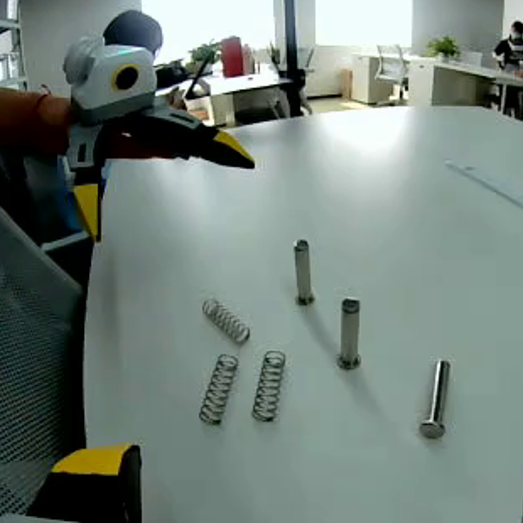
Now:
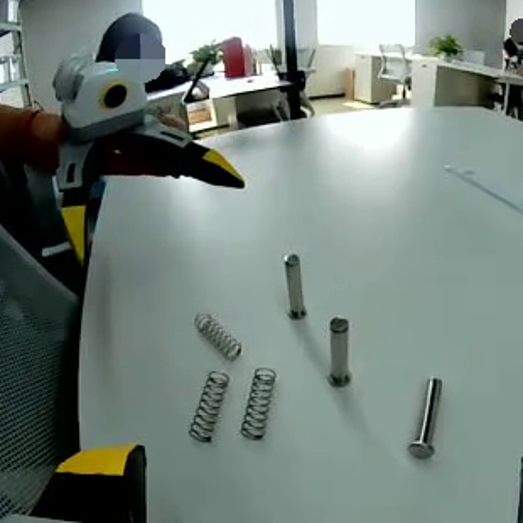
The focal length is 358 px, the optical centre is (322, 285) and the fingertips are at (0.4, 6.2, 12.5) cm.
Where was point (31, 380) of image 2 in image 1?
[33, 370]
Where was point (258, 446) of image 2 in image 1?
[269, 428]
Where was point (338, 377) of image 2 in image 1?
[347, 360]
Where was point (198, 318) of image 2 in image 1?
[206, 303]
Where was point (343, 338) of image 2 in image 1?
[354, 319]
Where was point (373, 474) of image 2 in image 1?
[384, 455]
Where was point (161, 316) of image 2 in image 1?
[165, 309]
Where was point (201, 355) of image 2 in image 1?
[210, 339]
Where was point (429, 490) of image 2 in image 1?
[438, 473]
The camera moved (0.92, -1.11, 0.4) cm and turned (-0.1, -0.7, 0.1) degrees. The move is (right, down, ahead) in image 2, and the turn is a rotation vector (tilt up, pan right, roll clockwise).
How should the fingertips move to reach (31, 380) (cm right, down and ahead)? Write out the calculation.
Match in image 1: (33, 370)
Lens distortion: too large to triangulate
Estimated depth ~ 22.1 cm
Right of the camera ~ -24.7 cm
Down from the camera ~ 8.0 cm
From the fingertips = (right, down, depth) - fingertips = (-24.7, 8.0, 22.1) - (0.4, 6.2, 12.5) = (-25.1, 1.8, 9.6) cm
Is that point where the fingertips would close? no
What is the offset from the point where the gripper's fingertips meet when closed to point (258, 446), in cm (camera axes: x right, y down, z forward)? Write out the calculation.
Match in image 1: (269, 428)
Lens distortion: too large to triangulate
Estimated depth ~ 21.5 cm
Right of the camera ~ -4.2 cm
Down from the camera ~ 10.5 cm
From the fingertips = (right, down, depth) - fingertips = (-4.2, 10.5, 21.5) - (0.4, 6.2, 12.5) = (-4.6, 4.3, 9.0) cm
Is that point where the fingertips would close? no
